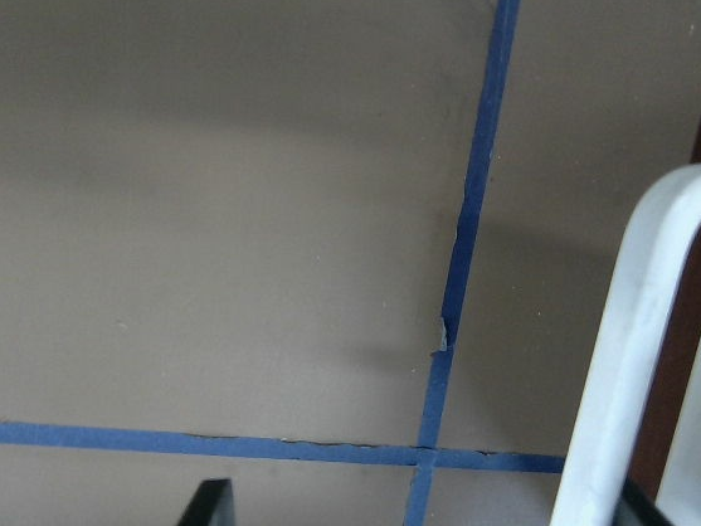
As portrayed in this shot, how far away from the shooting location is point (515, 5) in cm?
24.8

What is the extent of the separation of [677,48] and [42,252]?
0.956 ft

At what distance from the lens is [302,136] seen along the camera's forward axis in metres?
0.246

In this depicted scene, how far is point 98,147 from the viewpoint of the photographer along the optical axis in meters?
0.235

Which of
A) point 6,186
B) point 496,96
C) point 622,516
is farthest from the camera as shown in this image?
point 496,96

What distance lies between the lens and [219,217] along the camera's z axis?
247mm

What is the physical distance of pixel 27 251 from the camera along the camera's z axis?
0.239m

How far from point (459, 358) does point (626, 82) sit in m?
0.148

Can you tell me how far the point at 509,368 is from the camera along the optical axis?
0.923 ft

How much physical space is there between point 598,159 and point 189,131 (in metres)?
0.183

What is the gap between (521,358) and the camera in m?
0.281

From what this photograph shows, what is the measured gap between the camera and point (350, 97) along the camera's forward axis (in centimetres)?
24.6

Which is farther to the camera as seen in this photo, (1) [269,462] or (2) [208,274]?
(1) [269,462]

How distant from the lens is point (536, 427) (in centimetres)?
29.0

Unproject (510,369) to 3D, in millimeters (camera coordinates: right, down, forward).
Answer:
(78, 52, 282)

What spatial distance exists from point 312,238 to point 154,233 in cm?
6.6

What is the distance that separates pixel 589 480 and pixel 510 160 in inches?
6.32

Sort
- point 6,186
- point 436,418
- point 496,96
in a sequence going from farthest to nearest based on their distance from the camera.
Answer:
1. point 436,418
2. point 496,96
3. point 6,186

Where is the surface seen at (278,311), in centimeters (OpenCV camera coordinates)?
(-3.2, 2.2, 25.9)

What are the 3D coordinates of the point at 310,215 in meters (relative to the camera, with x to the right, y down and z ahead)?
(-0.017, -0.020, 0.253)

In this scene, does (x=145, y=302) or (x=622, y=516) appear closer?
(x=622, y=516)

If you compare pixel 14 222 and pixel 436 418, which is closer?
pixel 14 222

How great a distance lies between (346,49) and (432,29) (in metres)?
0.038
